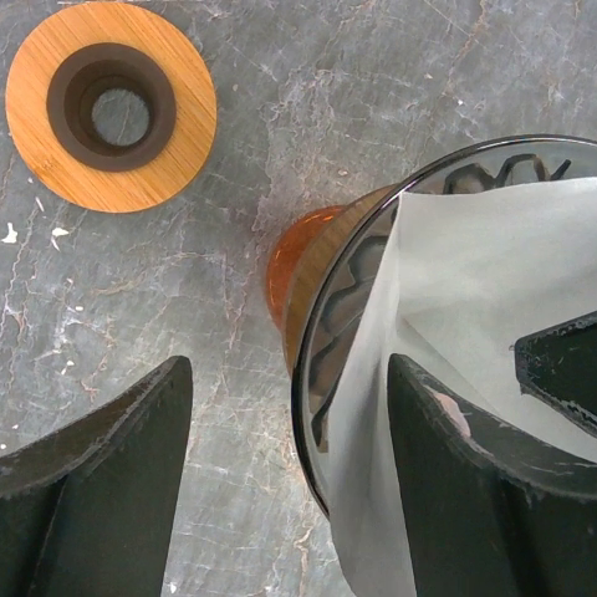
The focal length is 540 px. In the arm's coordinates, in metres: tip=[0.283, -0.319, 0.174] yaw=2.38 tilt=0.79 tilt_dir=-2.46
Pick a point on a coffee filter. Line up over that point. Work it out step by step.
Coffee filter: pixel (530, 275)
Going straight down, the gripper lands at: (255, 304)
Error right in the image ≈ 0.069 m
Error up in the image ≈ 0.025 m
Image right, in the arm's axes = (cos(yaw), sin(yaw)) = (cos(2.38), sin(2.38)) = (-0.724, 0.690)
Image up, in the arm's axes = (-sin(yaw), cos(yaw)) = (-0.690, -0.724)
Move = error right × image right + error up × image up = 0.069 × (-0.724, 0.690) + 0.025 × (-0.690, -0.724) = (-0.067, 0.030) m
Target = tip + move = (0.283, -0.319) + (-0.067, 0.030) = (0.216, -0.289) m
Distance to move = √((-0.067)² + 0.030²) = 0.073 m
Already lined up (within 0.02 m)? 0.073 ≥ 0.02, so no
